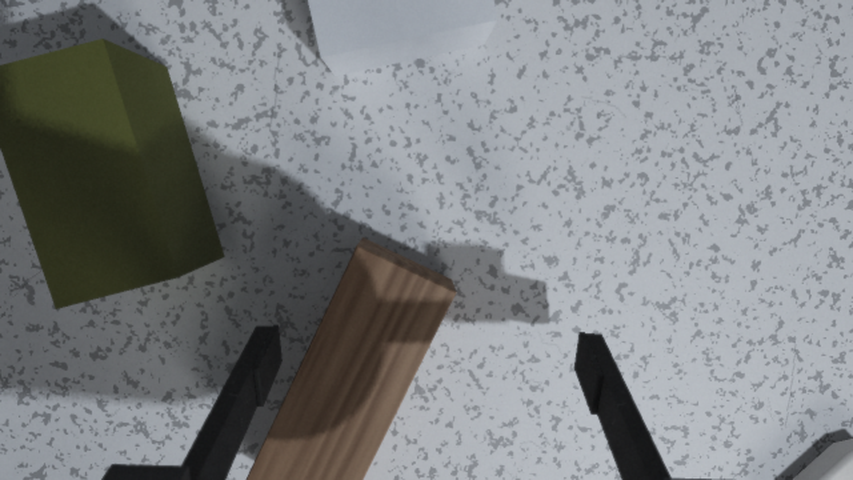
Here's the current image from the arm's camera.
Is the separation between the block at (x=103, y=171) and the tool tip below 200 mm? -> yes
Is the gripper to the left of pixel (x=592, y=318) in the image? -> yes
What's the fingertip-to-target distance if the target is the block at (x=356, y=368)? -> 21 mm
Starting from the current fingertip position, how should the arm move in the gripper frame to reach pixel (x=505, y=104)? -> right by 23 mm / up by 61 mm / forward by 40 mm
